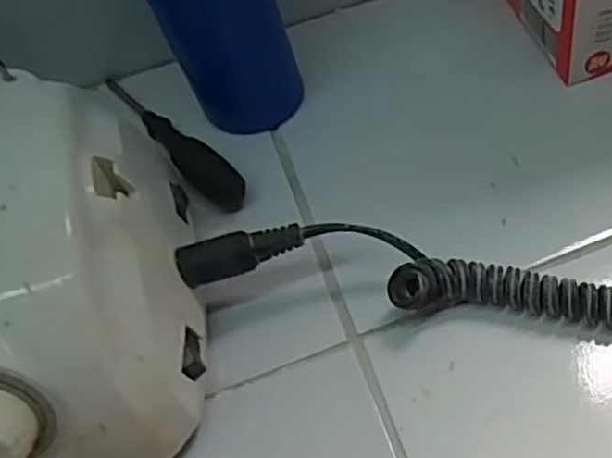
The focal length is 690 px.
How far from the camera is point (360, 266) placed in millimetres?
294

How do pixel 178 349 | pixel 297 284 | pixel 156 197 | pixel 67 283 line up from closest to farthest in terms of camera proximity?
pixel 67 283, pixel 178 349, pixel 156 197, pixel 297 284

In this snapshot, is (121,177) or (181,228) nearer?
(121,177)

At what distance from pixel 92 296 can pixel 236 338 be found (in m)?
0.073

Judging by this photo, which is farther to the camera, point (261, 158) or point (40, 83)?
point (261, 158)

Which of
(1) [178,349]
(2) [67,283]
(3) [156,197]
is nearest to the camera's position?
(2) [67,283]

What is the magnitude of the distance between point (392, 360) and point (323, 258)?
58mm

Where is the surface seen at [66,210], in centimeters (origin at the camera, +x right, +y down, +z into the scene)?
(-7.2, -0.4, 24.3)

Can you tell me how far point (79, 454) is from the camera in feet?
0.756

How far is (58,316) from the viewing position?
22.5 centimetres

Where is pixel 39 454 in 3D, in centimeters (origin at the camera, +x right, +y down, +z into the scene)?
(-8.0, 7.1, 22.9)

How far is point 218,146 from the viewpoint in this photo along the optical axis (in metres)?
0.351

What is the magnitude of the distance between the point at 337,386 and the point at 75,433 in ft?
0.382

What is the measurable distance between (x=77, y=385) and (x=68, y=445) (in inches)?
0.83

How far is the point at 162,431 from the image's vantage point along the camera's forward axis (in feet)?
0.803

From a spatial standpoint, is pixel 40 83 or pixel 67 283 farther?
pixel 40 83

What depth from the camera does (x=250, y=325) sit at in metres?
0.296

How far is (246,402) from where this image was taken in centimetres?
28.8

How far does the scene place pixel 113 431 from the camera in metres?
0.232

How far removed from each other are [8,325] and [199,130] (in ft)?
0.516

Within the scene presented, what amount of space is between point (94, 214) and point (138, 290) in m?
0.028

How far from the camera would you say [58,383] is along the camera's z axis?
0.224 meters

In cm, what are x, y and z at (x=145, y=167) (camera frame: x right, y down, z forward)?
(-5.7, -2.1, 28.7)
